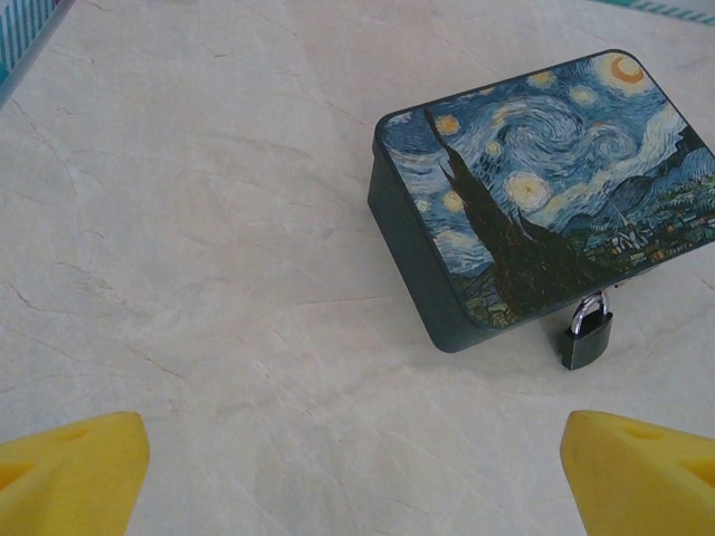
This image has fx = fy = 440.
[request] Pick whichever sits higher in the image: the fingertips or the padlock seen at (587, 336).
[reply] the padlock seen at (587, 336)
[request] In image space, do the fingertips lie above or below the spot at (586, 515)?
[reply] above
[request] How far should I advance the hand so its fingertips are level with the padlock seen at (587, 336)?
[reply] 14 centimeters
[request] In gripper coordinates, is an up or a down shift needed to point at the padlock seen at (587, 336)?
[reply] down
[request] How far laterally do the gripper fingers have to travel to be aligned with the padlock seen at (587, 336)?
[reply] 13 centimeters to the right
